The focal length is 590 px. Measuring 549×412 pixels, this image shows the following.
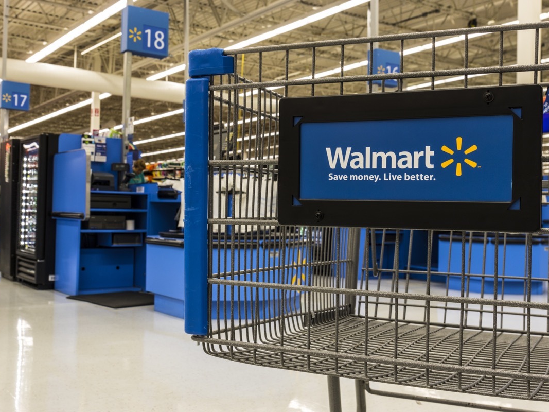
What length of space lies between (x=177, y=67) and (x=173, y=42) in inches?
85.6

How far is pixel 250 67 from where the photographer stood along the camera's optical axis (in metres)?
17.4

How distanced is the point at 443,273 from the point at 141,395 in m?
1.67

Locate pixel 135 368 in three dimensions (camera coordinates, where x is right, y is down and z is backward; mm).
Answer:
(-753, 876, -3156)

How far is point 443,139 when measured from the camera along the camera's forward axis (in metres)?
0.96

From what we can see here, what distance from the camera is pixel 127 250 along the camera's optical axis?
21.2ft

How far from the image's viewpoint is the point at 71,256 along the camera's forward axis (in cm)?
596

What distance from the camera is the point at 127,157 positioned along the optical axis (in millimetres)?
6798

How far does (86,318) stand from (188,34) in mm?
7095

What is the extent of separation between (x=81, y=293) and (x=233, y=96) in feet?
17.2

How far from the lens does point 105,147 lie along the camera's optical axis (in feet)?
21.6

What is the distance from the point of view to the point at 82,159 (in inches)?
228

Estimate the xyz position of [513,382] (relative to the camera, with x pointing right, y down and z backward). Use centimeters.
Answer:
(42, 31, -104)

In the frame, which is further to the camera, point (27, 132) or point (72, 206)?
point (27, 132)

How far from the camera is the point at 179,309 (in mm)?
4816

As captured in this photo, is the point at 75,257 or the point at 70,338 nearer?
the point at 70,338

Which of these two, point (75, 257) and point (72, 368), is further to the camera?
point (75, 257)

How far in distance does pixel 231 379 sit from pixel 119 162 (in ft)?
13.9

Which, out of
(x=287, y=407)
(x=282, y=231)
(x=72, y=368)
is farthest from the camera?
(x=72, y=368)

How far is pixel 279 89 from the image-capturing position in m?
5.46

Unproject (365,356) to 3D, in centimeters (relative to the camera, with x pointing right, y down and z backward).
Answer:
(16, 27, -105)

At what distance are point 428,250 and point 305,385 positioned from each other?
2084mm

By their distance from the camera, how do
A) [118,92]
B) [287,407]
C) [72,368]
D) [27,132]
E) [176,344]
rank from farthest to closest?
[27,132]
[118,92]
[176,344]
[72,368]
[287,407]
